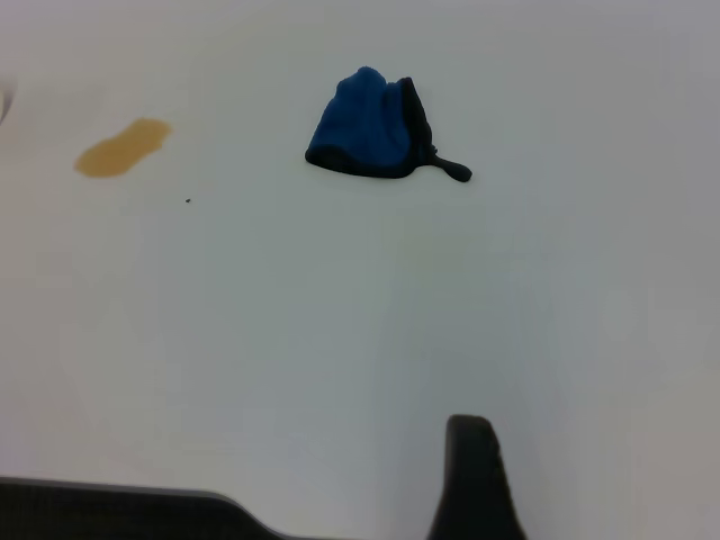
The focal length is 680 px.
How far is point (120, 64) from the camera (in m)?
0.692
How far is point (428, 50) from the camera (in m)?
0.702
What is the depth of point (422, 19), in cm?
72.7
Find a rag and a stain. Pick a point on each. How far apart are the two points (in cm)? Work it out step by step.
Rag: at (367, 131), depth ≈ 62.3 cm
Stain: at (122, 147), depth ≈ 63.3 cm
Difference in the image plane ≈ 22.5 cm
Depth difference = 63.3 - 62.3 = 1.0 cm
Total distance = √(difference in the image plane² + depth difference²) = √(22.5² + 1.0²) = 22.5 cm
